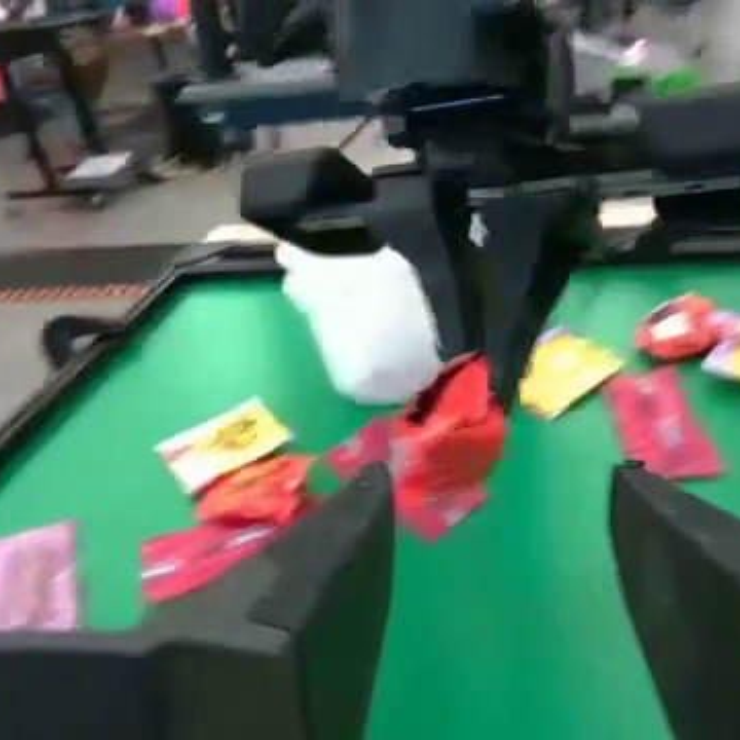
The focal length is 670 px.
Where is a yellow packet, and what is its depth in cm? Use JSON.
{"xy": [220, 445], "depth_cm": 47.4}
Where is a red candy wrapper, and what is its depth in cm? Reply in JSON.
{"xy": [664, 438], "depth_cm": 43.7}
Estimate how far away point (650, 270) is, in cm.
65.1
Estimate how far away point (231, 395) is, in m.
0.54
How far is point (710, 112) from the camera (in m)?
0.19
